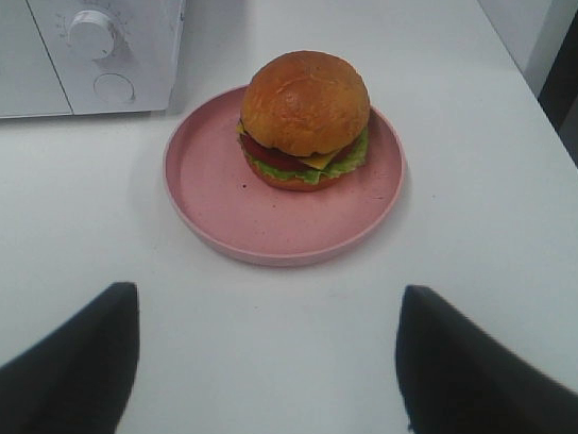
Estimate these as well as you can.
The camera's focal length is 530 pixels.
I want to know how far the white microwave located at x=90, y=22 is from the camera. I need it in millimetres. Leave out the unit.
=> 402
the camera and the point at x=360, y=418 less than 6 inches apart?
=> No
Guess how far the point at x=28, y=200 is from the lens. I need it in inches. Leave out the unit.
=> 17.8
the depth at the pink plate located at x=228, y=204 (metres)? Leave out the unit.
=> 0.446
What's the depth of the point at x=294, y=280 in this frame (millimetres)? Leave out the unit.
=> 406
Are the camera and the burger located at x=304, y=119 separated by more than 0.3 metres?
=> Yes
